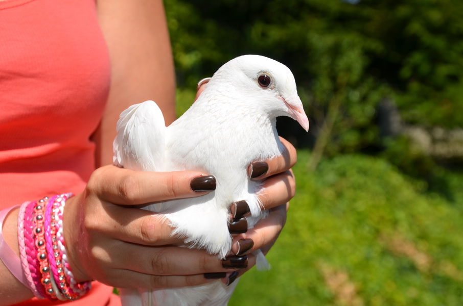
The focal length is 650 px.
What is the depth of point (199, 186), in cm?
36.3
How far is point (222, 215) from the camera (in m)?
0.378
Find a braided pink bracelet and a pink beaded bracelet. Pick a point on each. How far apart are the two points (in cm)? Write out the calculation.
Braided pink bracelet: at (27, 245), depth ≈ 38.1 cm
Pink beaded bracelet: at (44, 250), depth ≈ 38.3 cm
Difference in the image plane ≈ 1.0 cm
Depth difference = 38.3 - 38.1 = 0.2 cm
Straight-line distance = √(difference in the image plane² + depth difference²) = √(1.0² + 0.2²) = 1.0 cm
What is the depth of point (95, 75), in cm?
41.6
